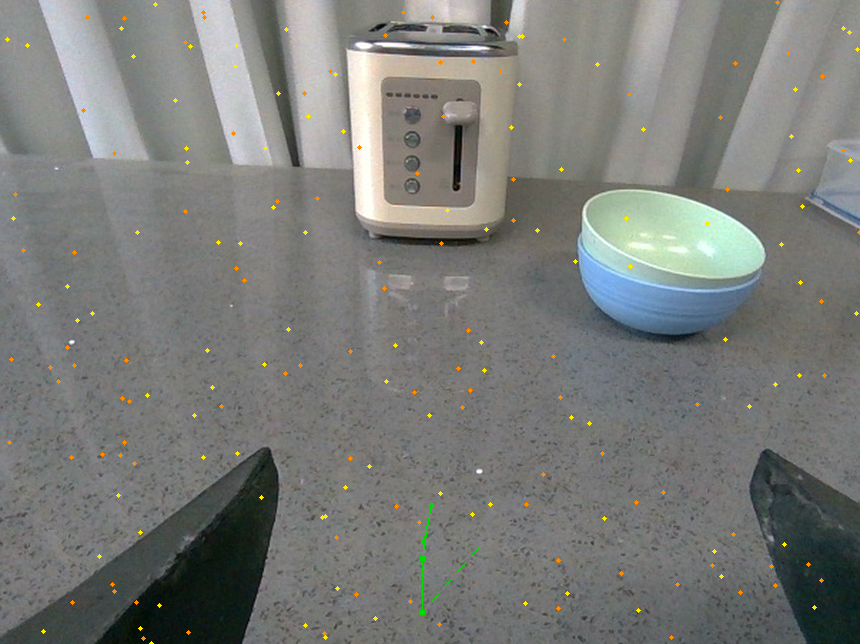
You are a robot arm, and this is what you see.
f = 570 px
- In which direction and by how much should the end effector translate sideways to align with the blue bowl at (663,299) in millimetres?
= 134 to the right
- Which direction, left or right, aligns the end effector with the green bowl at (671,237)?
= right
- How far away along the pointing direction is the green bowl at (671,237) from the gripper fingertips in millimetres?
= 391
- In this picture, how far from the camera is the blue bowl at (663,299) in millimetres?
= 389
